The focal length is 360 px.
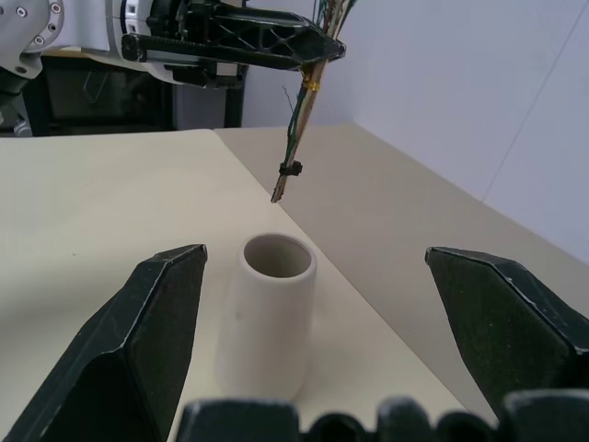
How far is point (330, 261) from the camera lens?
18.98 inches

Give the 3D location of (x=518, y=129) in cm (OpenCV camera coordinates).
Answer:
(38.0, -15.2, 59.6)

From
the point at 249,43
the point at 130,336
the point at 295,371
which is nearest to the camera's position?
the point at 130,336

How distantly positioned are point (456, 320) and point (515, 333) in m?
0.022

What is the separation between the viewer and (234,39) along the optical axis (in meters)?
0.178

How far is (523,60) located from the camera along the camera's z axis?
1.886 ft

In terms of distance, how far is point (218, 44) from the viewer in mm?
180

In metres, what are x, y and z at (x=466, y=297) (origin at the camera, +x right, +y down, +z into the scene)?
(0.041, 0.018, 0.084)

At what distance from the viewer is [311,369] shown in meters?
0.341

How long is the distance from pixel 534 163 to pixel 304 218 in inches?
15.27

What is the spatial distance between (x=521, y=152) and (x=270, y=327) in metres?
0.558

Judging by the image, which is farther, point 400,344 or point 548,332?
point 400,344

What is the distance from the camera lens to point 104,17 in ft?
0.692

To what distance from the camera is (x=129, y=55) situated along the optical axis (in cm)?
18.1

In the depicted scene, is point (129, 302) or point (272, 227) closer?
point (129, 302)

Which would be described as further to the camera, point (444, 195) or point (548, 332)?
point (444, 195)

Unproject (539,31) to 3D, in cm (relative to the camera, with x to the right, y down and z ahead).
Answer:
(38.2, -28.9, 54.9)

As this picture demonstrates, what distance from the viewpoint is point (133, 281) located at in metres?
0.072

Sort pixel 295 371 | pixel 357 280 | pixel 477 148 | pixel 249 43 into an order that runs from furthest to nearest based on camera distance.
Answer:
pixel 477 148
pixel 357 280
pixel 295 371
pixel 249 43

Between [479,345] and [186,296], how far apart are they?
0.221 feet

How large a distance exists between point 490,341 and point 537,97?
64.1 cm

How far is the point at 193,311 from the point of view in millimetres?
92
